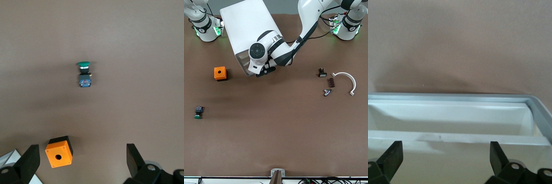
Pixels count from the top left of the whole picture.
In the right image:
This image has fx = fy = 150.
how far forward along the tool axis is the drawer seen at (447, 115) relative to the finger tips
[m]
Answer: About 0.065 m.
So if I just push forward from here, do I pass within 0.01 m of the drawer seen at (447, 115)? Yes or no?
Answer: No.
